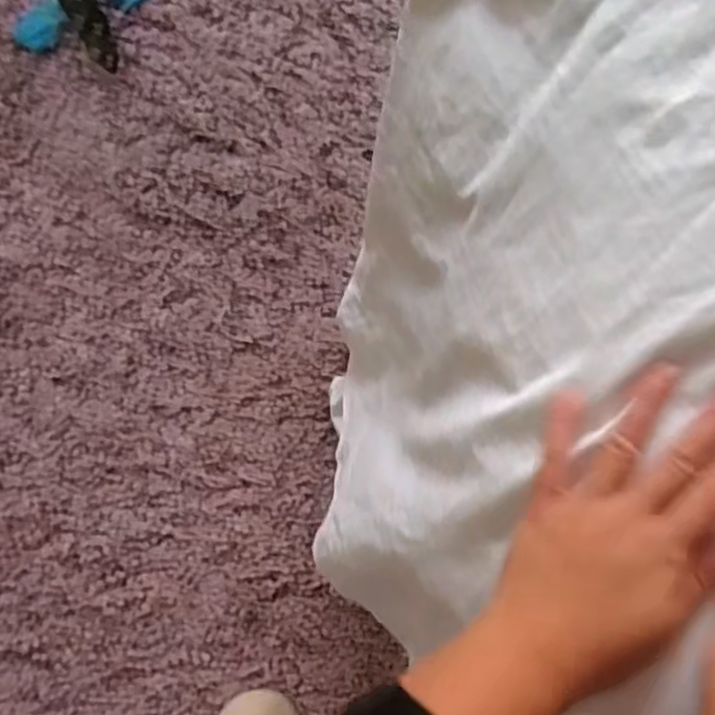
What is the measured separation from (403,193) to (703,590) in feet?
1.225

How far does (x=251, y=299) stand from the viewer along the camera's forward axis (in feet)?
2.770

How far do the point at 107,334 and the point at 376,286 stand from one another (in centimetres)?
32.9

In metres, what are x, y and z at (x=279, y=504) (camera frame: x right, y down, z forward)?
(-0.081, 0.167, 0.810)

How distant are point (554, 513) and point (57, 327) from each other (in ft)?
2.206

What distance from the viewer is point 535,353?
386mm

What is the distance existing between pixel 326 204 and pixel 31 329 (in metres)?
0.347

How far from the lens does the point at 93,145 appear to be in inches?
34.51

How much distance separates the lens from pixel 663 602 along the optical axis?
0.284 metres

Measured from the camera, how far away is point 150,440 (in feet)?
2.700

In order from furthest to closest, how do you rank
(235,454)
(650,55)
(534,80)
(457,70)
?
(235,454), (457,70), (534,80), (650,55)

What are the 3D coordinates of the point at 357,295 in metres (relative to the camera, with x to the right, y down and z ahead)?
(0.005, -0.056, 0.738)

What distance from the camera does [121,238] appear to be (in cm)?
85.9

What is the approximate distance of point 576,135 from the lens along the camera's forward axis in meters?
0.391

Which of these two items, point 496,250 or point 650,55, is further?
point 496,250

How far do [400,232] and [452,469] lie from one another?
0.225m

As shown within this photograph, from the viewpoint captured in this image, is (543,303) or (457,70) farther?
(457,70)

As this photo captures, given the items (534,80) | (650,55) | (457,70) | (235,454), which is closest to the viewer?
(650,55)

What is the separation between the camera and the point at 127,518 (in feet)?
2.659

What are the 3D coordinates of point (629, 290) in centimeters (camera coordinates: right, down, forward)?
(13.2, -3.1, 34.6)

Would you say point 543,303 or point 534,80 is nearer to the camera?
point 543,303

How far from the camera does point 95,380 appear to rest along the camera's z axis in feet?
2.739

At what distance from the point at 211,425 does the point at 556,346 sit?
0.528 m
